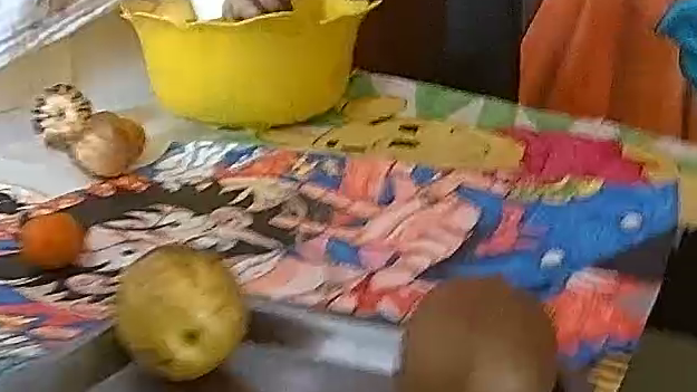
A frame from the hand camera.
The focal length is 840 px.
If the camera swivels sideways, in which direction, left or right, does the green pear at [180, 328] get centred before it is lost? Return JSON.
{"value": "left"}
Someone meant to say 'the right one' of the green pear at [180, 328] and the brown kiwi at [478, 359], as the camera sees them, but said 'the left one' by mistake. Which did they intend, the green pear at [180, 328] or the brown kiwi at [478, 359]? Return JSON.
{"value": "the brown kiwi"}
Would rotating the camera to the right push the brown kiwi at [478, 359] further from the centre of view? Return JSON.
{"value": "no"}
